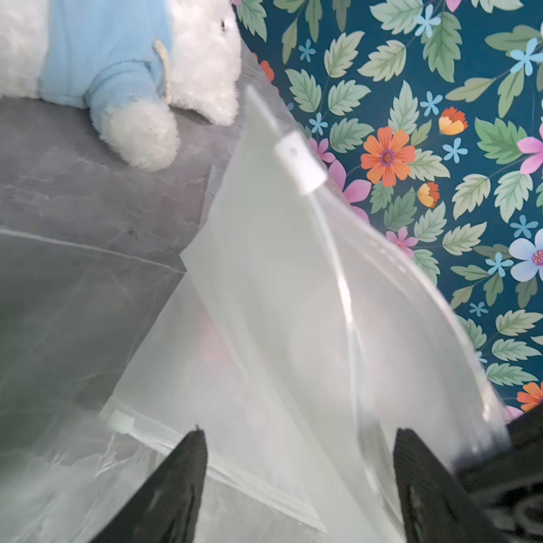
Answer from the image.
The fingertips will meet the white plush bear after a gripper-frame move of 12 centimeters to the left, 12 centimeters up and 18 centimeters forward.
